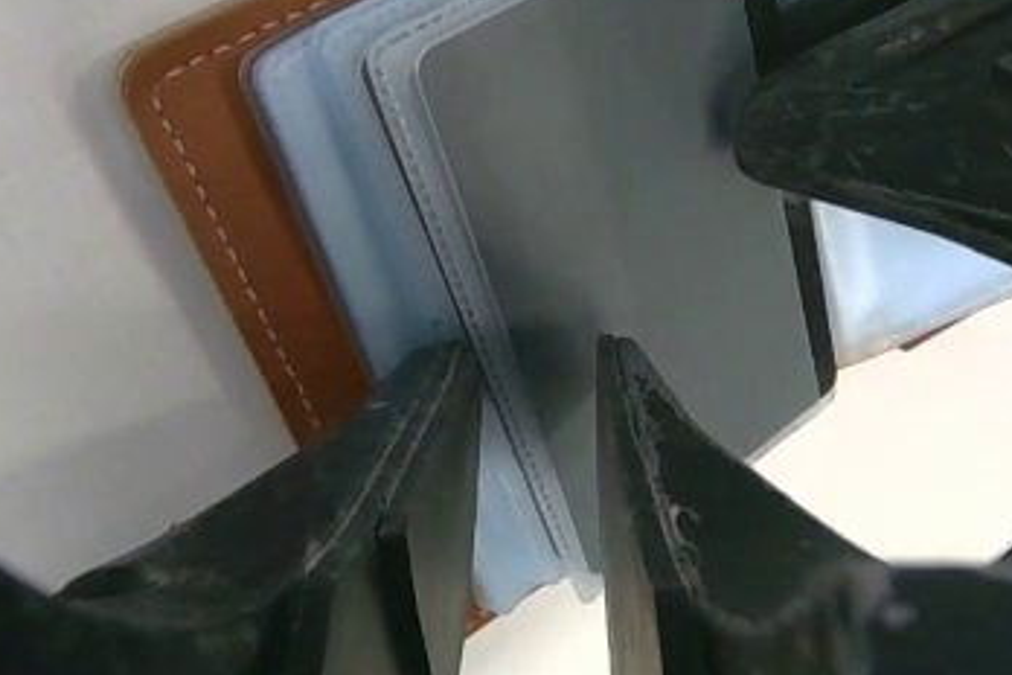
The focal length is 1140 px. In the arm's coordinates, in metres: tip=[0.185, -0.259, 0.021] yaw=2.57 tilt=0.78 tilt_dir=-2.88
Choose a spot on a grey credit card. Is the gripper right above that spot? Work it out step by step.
Grey credit card: at (603, 155)
Where the gripper would land: (522, 337)
Error right in the picture ≈ 0.011 m
Error up in the picture ≈ 0.023 m
Picture right, in the arm's axes = (cos(yaw), sin(yaw)) = (cos(2.57), sin(2.57)) = (-0.841, 0.541)
Picture up, in the arm's axes = (-sin(yaw), cos(yaw)) = (-0.541, -0.841)
Move = error right × picture right + error up × picture up = 0.011 × (-0.841, 0.541) + 0.023 × (-0.541, -0.841) = (-0.022, -0.013) m
Target = tip + move = (0.185, -0.259) + (-0.022, -0.013) = (0.163, -0.272) m
Distance to move = √((-0.022)² + (-0.013)²) = 0.026 m
Lined up (within 0.02 m)? 0.026 ≥ 0.02, so no
